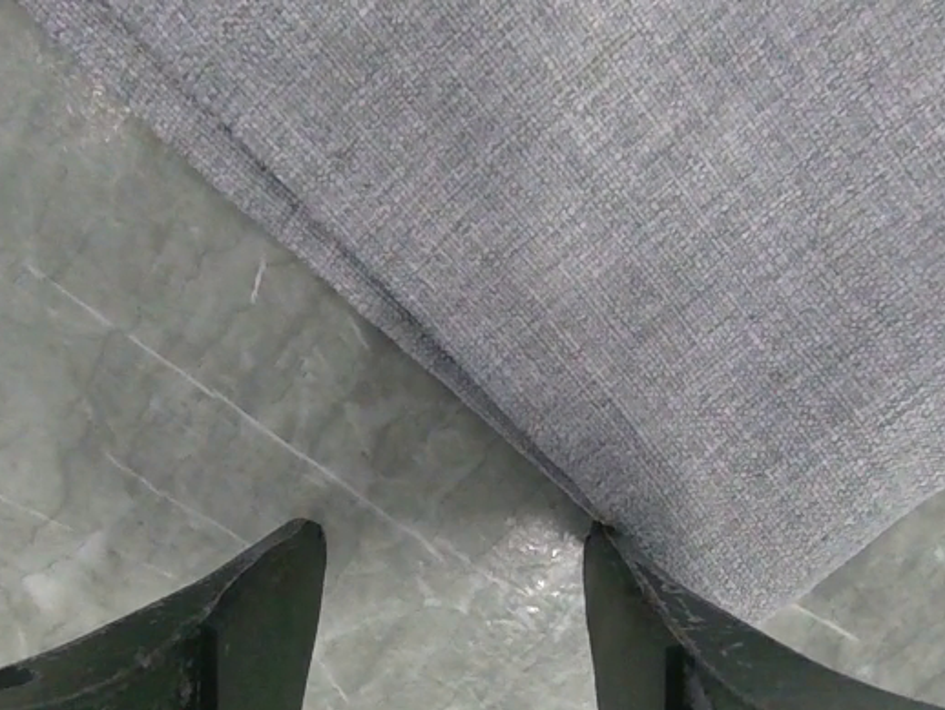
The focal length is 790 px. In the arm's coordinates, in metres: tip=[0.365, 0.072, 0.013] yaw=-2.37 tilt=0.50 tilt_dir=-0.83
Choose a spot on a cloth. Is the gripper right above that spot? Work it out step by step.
Cloth: pixel (767, 238)
Where the gripper would land: (451, 524)
Gap right in the picture ≈ 0.054 m
Gap up in the picture ≈ 0.055 m
Picture right, in the arm's axes = (cos(yaw), sin(yaw)) = (cos(-2.37), sin(-2.37)) = (-0.717, -0.697)
Picture up, in the arm's axes = (-sin(yaw), cos(yaw)) = (0.697, -0.717)
Move = gap right × picture right + gap up × picture up = 0.054 × (-0.717, -0.697) + 0.055 × (0.697, -0.717) = (0.000, -0.077) m
Target = tip + move = (0.365, 0.072) + (0.000, -0.077) = (0.365, -0.005) m
Length of the move = √(0.000² + (-0.077)²) = 0.077 m
Lined up (within 0.02 m)? 0.077 ≥ 0.02, so no
